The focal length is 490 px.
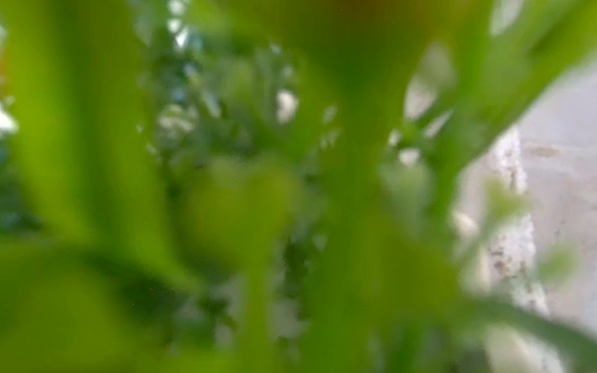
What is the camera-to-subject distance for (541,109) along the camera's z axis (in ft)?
0.521

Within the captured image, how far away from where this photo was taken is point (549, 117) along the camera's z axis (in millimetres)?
158

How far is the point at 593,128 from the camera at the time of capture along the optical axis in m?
0.157

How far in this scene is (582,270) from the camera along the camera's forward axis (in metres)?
0.152

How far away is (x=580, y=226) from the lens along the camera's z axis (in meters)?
0.154
